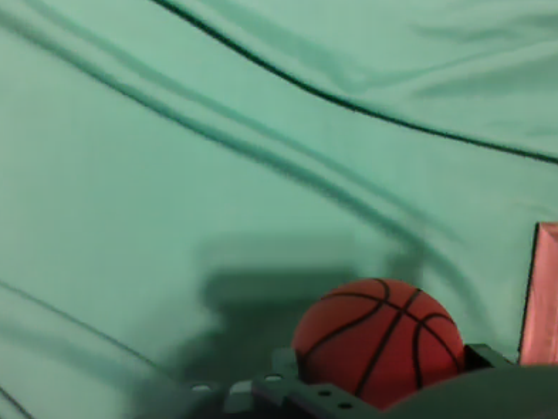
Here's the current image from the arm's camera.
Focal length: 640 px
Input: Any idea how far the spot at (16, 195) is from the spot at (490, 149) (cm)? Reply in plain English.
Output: A string stretched from the spot at (16, 195) to the spot at (490, 149) would measure 30.7 cm.
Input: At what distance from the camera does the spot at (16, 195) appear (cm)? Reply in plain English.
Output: From where the picture was taken, the spot at (16, 195) is about 39.4 cm away.
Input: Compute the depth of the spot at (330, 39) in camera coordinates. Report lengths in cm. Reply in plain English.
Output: From where the picture was taken, the spot at (330, 39) is about 41.2 cm away.
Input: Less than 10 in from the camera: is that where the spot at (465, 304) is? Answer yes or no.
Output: No
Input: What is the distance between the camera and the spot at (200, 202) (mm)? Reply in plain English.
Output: Along the camera's viewing axis, the spot at (200, 202) is 409 mm out.
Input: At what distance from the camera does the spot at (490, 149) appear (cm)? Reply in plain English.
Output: The range from the camera to the spot at (490, 149) is 43.3 cm.
